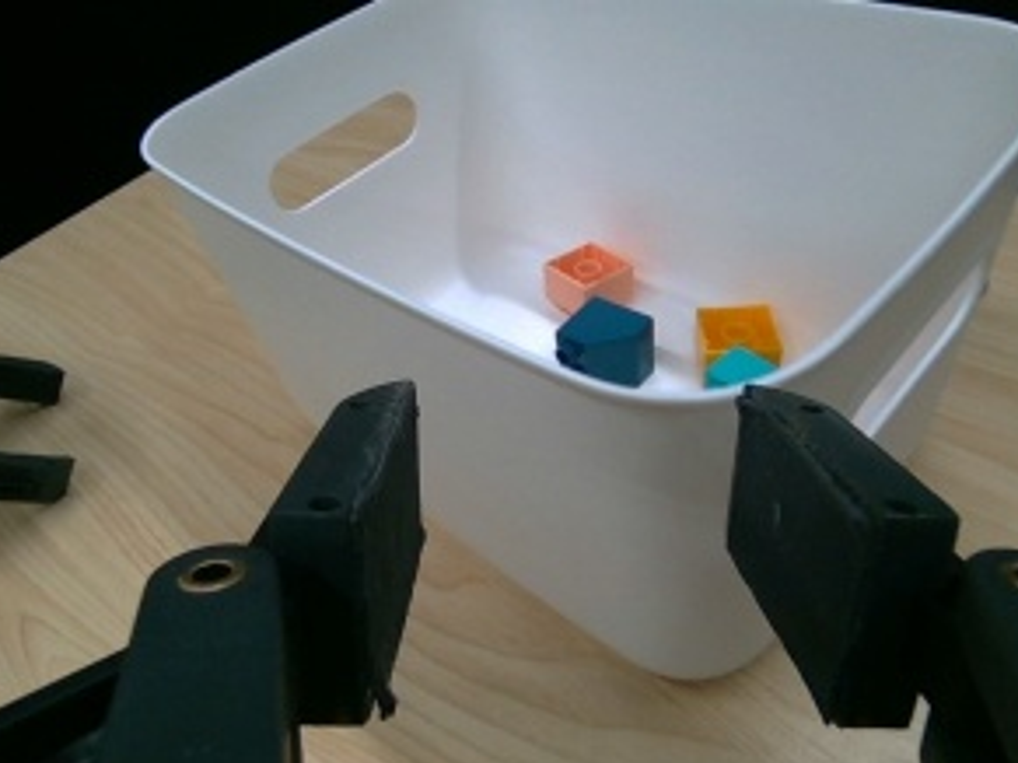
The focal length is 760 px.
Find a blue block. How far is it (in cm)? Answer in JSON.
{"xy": [606, 337], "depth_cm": 30.6}
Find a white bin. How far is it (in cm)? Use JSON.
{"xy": [778, 145], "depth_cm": 28.7}
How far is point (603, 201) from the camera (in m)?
0.369
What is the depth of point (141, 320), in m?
0.460
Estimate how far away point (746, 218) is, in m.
0.317
